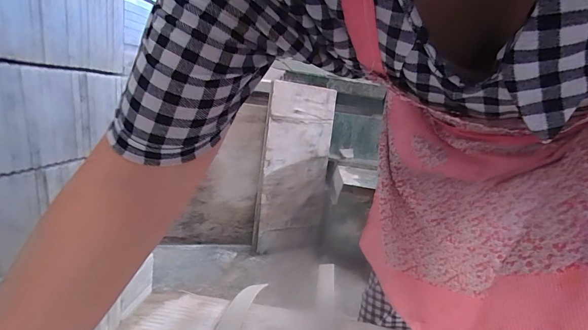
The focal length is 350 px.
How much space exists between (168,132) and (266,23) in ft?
0.31

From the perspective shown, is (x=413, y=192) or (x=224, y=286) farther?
(x=224, y=286)

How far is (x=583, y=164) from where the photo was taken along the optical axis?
31.1 cm

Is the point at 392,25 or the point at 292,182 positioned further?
the point at 292,182

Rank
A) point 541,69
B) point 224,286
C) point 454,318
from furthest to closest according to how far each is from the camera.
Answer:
point 224,286 → point 454,318 → point 541,69

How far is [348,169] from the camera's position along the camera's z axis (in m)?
1.47

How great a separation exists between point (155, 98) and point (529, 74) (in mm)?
210

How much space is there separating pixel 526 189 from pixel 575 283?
0.10 metres

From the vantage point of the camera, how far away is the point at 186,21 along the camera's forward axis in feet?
0.68

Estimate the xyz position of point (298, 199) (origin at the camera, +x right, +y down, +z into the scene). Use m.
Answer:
(0.020, 0.142, 1.455)

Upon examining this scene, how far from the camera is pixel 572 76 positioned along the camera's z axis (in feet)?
0.57

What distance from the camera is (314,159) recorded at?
1.48 metres

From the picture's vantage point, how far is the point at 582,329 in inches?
12.13

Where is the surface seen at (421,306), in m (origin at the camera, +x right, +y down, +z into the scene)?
(0.171, 0.189, 0.466)

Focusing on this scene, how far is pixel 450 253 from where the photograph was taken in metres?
0.45

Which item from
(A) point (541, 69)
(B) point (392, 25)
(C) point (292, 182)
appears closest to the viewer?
(A) point (541, 69)

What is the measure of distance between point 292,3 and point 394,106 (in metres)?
0.30

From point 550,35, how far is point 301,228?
1367 mm

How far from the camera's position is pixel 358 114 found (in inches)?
62.76

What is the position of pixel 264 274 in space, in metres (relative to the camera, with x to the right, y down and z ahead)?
(-0.103, 0.387, 1.233)

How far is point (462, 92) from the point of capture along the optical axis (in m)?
0.21

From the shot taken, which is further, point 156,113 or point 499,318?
point 499,318

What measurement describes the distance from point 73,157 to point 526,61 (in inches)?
17.03
